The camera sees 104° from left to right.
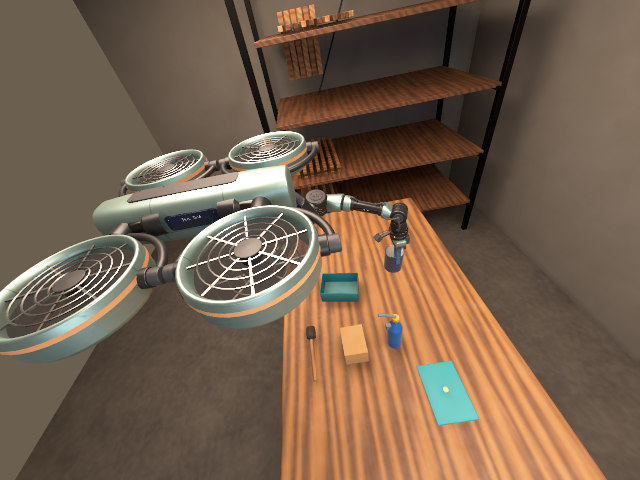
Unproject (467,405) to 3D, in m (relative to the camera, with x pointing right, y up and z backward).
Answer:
(0.540, -0.606, -0.927)

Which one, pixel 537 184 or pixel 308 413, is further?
pixel 537 184

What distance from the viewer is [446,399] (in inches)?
37.43

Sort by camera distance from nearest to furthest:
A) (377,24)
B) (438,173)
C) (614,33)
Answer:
(614,33)
(377,24)
(438,173)

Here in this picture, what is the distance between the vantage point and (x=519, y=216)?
2.328 metres

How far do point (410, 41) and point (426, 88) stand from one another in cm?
86.4

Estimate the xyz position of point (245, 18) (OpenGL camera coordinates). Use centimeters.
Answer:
(-65.9, 195.9, -223.9)

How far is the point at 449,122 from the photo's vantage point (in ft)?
9.788

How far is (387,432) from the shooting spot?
0.912 m

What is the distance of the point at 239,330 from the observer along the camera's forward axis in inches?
87.74

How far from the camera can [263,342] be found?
6.909 feet

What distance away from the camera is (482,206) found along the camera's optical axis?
284.4 centimetres

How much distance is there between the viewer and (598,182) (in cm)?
161.7

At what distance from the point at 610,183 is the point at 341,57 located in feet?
7.638

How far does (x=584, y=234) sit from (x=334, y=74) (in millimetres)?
2495

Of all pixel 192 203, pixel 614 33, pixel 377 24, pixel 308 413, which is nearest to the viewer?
pixel 192 203

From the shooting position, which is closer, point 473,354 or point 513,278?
point 473,354

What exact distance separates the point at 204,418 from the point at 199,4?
3274 millimetres

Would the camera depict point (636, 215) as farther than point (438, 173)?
No

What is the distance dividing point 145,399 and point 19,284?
6.504ft

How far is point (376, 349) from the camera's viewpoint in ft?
3.736

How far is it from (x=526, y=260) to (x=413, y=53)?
2.255m

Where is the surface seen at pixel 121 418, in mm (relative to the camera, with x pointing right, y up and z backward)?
(-1443, -1298, -1840)
